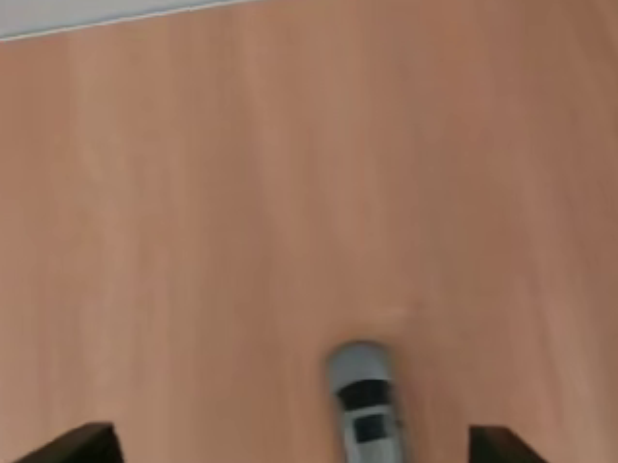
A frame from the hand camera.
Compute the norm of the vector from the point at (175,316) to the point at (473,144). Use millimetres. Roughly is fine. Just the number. 153
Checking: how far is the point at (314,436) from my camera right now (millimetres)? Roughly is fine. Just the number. 310
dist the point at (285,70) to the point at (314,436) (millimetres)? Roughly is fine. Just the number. 168
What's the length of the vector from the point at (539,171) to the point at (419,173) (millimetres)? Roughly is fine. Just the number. 54
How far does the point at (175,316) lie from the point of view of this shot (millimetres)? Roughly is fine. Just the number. 332
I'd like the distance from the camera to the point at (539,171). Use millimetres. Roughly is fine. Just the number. 328
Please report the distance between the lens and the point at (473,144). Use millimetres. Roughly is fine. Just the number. 336
